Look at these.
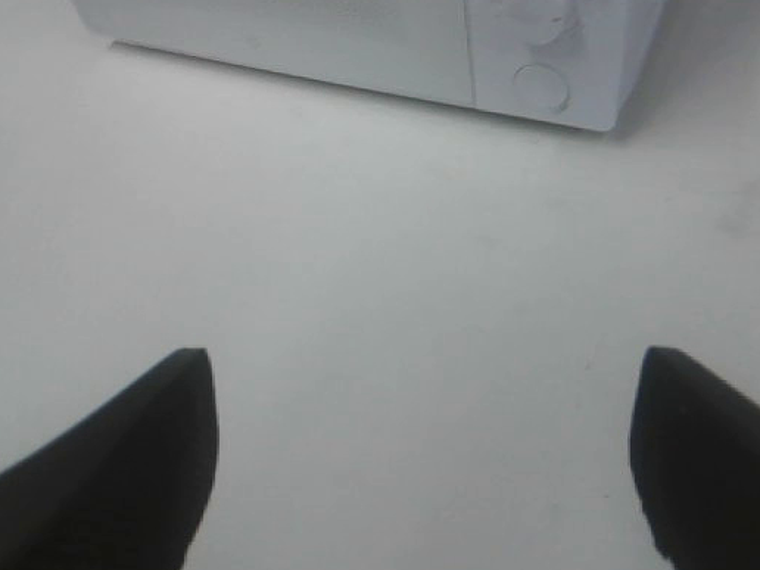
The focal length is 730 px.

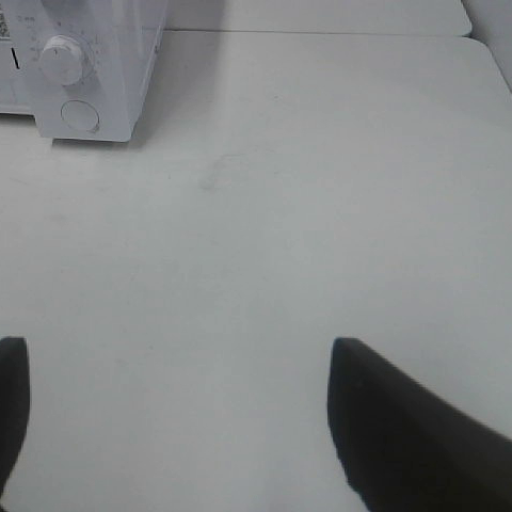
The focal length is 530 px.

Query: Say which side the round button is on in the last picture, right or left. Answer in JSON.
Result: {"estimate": "left"}
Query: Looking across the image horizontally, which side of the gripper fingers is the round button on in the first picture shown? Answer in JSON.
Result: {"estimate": "right"}
